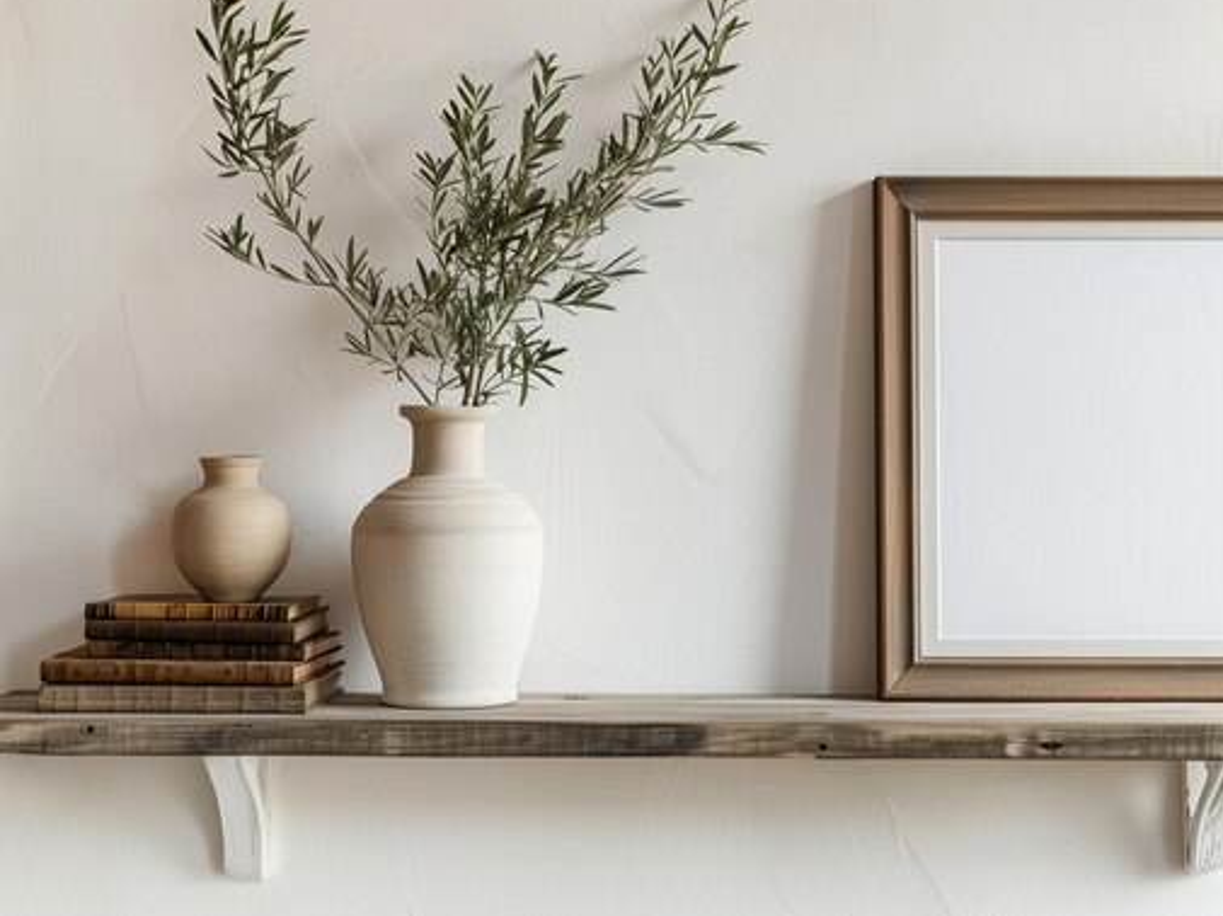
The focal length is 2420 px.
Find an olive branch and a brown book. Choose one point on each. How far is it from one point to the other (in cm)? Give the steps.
Olive branch: pixel (473, 197), depth ≈ 175.6 cm
Brown book: pixel (187, 696), depth ≈ 169.9 cm
Gap in the image plane ≈ 40.4 cm
Depth gap = 175.6 - 169.9 = 5.7 cm
Straight-line distance = √(gap in the image plane² + depth gap²) = √(40.4² + 5.7²) = 40.8 cm
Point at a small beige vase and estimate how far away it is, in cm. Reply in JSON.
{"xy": [231, 531], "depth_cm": 173.0}
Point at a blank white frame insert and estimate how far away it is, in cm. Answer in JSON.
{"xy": [1151, 439], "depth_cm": 179.2}
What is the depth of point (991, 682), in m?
1.771
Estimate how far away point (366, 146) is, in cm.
181.6
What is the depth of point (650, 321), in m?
1.813
